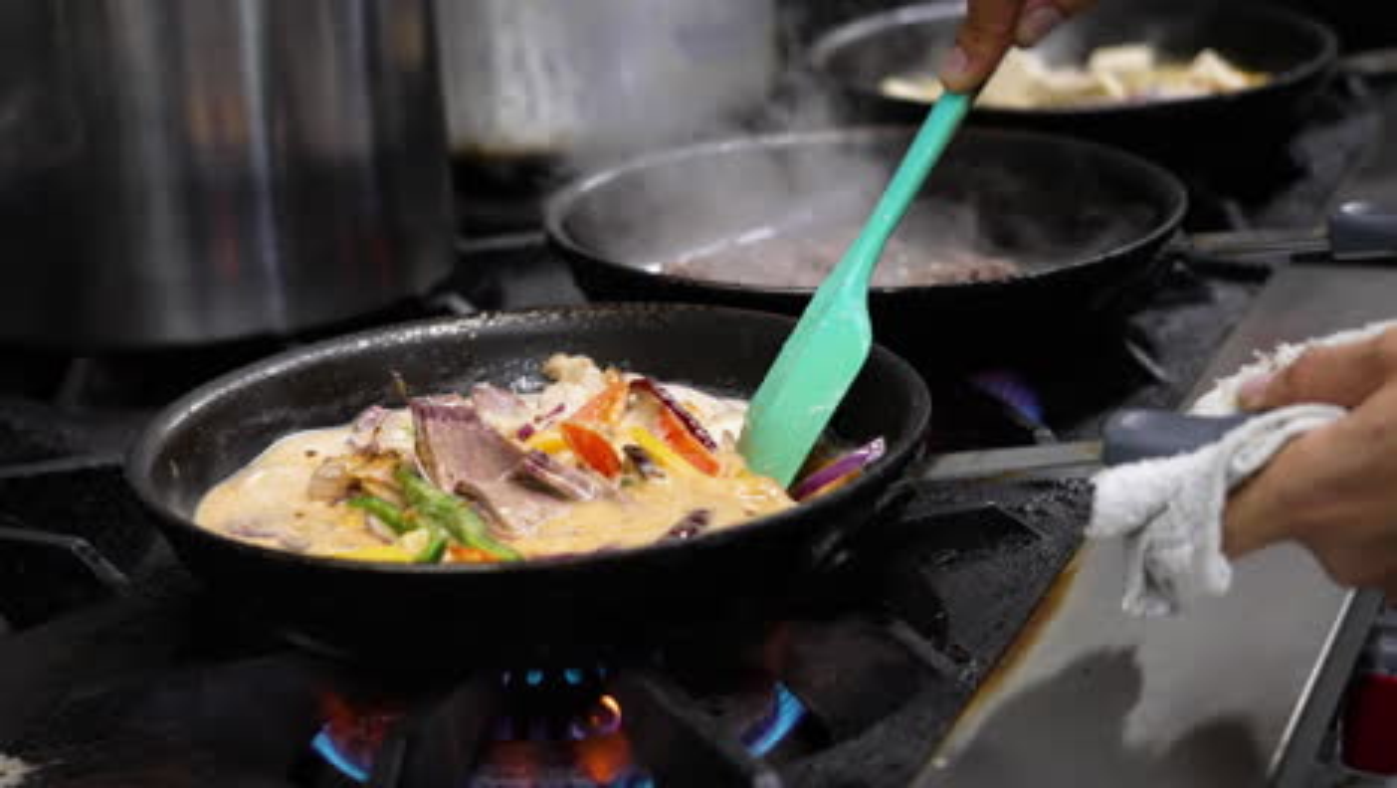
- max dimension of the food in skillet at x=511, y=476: 9.7in
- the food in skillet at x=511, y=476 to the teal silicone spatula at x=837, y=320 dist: 5.6in
